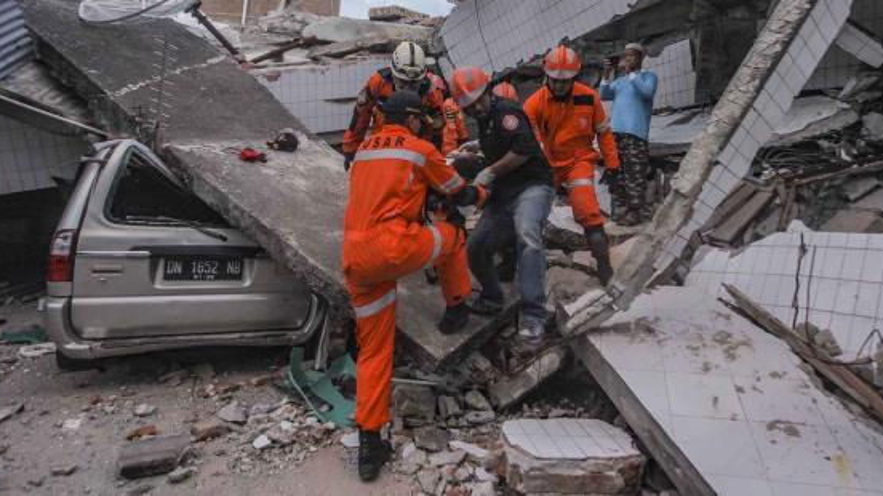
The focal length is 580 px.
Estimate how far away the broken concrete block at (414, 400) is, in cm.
322.3
